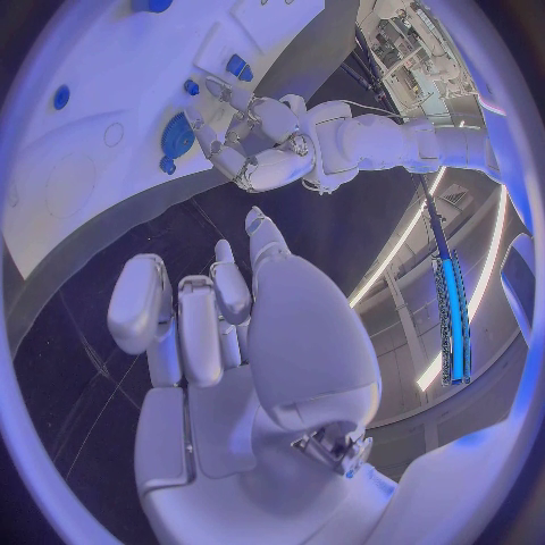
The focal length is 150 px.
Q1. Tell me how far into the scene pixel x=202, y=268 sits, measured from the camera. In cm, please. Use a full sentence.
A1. Pixel x=202, y=268 sits 82.3 cm from the camera.

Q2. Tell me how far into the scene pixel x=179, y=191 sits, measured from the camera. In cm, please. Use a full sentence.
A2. Pixel x=179, y=191 sits 28.9 cm from the camera.

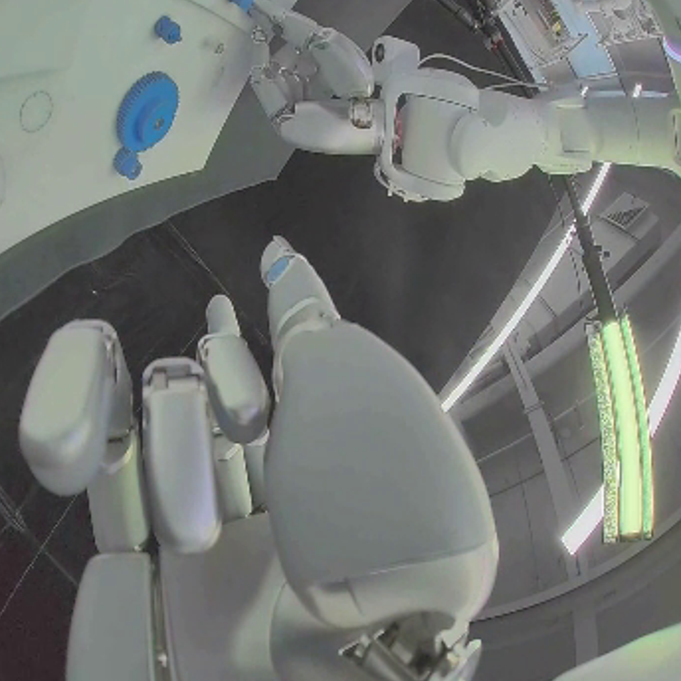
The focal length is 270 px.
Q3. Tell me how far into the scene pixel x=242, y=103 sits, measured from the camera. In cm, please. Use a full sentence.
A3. Pixel x=242, y=103 sits 29.4 cm from the camera.

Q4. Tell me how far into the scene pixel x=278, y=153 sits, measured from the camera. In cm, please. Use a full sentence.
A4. Pixel x=278, y=153 sits 59.4 cm from the camera.

